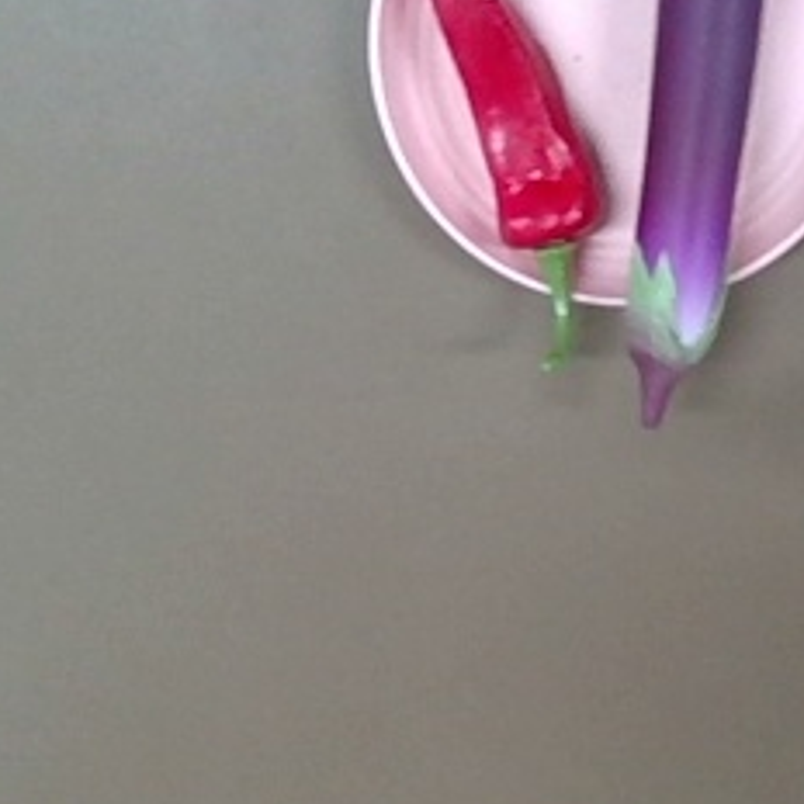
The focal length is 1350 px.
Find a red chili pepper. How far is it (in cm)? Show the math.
Position in the image: (542, 164)
Endpoints: (478, 138), (568, 112)
Size in the image = √((568 − 478)² + (138 − 112)²) = 94 px
Physical size ≈ 3.5 cm
Depth = focal length × physical size ÷ size in the image = 1350 × 3.5 ÷ 94 = 50.3 cm
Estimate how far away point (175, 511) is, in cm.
60.5
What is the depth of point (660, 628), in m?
0.610
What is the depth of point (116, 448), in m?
0.598
